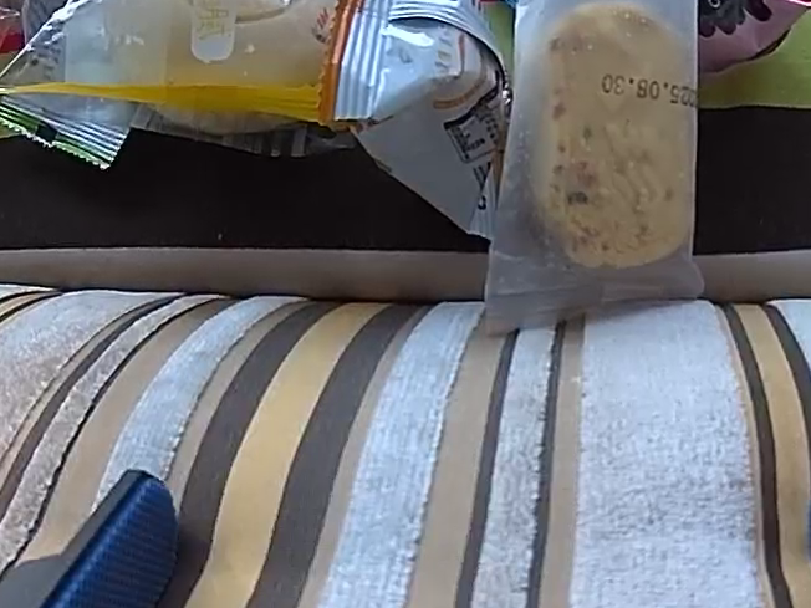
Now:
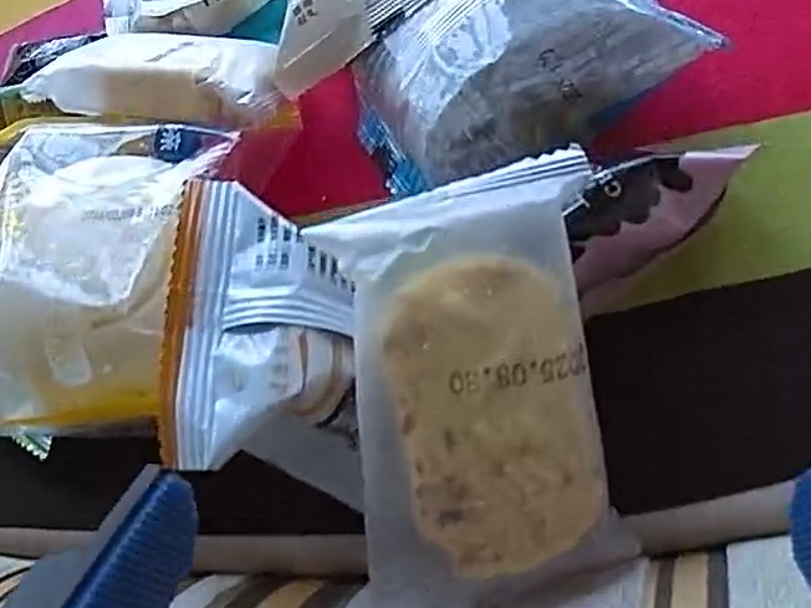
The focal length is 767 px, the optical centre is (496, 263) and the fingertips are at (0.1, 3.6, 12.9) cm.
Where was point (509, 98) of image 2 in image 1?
out of view
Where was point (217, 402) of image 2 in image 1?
[383, 68]
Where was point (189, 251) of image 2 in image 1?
out of view
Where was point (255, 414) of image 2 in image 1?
[421, 82]
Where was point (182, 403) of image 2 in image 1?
[348, 65]
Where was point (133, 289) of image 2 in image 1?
out of view
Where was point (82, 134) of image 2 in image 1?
out of view
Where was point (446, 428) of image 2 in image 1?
[587, 122]
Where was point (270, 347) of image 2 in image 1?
[434, 38]
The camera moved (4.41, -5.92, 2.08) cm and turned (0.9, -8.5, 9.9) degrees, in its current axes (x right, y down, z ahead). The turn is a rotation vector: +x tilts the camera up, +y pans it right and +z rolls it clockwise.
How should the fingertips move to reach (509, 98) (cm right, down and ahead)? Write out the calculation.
In image 1: out of view, so can't triangulate
Estimated depth ≈ 17.3 cm
Right of the camera = (x - centre x) × depth / focal length = (509 - 496) × 17.3 / 767 = 0.3 cm
Down from the camera = (y - centre y) × depth / focal length = (98 - 263) × 17.3 / 767 = -3.7 cm
From the fingertips = (right, down, depth) - fingertips = (0.3, -3.7, 17.3) - (0.1, 3.6, 12.9) = (0.2, -7.3, 4.4) cm
Would closing now pinch that exact spot? no
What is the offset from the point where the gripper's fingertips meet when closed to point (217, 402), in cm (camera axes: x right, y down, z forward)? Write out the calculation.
In image 1: (383, 68)
Lens distortion: significant, but it mostly cancels in the depth
Without the rotation = (383, 68) rotated by (-0.9, 8.5, -9.9) degrees = (467, 96)
Parallax in y = 96 - 402 = -306 px
Pixels from centre = 96 - 263 = -167 px
Depth = (focal length × move down - pixels from centre × move ahead) / parallax = (767 × (-5.92) - (-167) × 2.08) / (-306) = (-4540.64 - (-347.36)) / (-306) = -4193.28 / (-306) = 13.7 cm
Right of the camera ≈ -5.3 cm
Down from the camera ≈ 2.6 cm
From the fingertips = (right, down, depth) - fingertips = (-5.3, 2.6, 13.7) - (0.1, 3.6, 12.9) = (-5.4, -1.0, 0.8) cm
Would closing now pinch that exact spot? no
